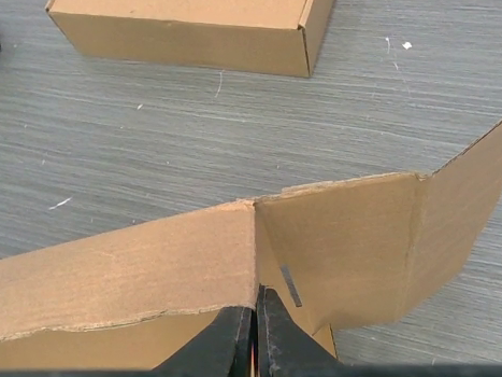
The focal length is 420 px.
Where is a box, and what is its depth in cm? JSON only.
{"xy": [246, 25], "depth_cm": 34.9}
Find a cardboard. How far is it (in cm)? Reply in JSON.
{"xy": [14, 302], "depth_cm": 14.3}
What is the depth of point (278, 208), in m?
0.170
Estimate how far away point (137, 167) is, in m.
0.398
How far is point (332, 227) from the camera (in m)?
0.184
